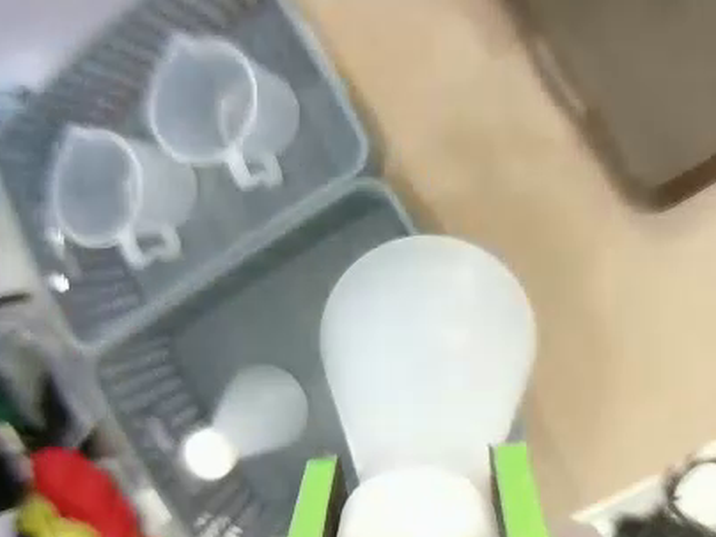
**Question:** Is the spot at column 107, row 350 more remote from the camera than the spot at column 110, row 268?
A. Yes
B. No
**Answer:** B

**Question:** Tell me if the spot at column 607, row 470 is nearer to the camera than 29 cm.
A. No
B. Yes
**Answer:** A

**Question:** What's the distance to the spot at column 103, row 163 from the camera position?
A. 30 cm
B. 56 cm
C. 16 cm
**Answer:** B

